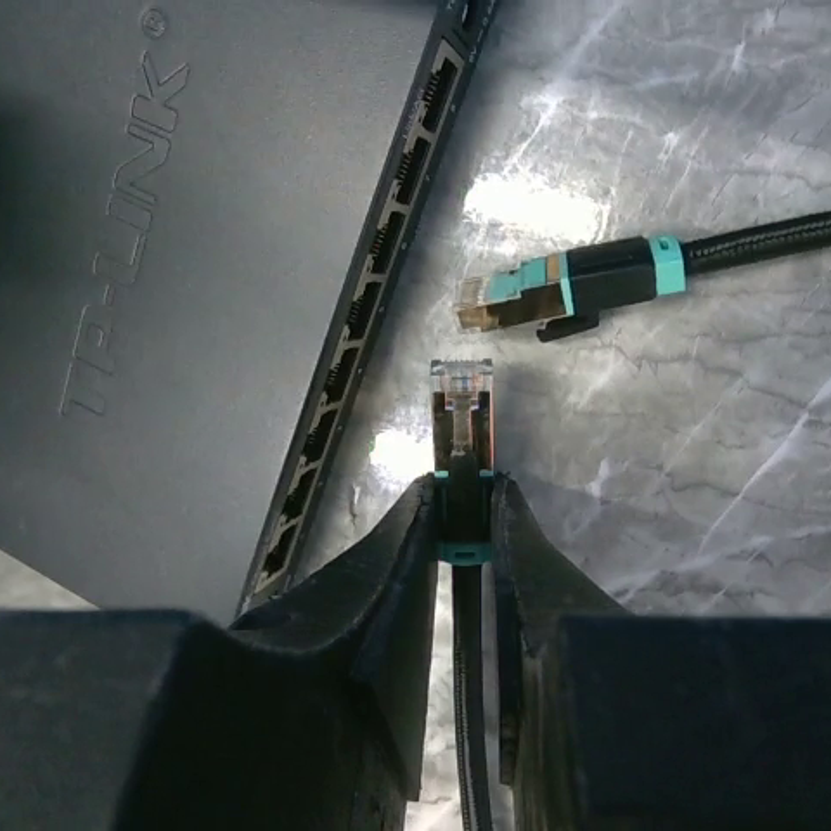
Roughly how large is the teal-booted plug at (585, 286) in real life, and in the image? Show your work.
Physical size ≈ 4.4 cm
Edge pixels: (458, 318), (683, 262)
Size in the image = sqrt((683 - 458)^2 + (318 - 262)^2) = 232 px
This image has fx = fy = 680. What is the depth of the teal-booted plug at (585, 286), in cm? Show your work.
Depth = focal length * physical size / size in the image = 680 * 4.4 / 232 = 12.9 cm
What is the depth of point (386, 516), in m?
0.119
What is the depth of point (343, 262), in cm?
12.4
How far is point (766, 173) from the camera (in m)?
0.127
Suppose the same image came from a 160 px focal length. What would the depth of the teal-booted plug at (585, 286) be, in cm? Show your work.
Depth = focal length * physical size / size in the image = 160 * 4.4 / 232 = 3.0 cm
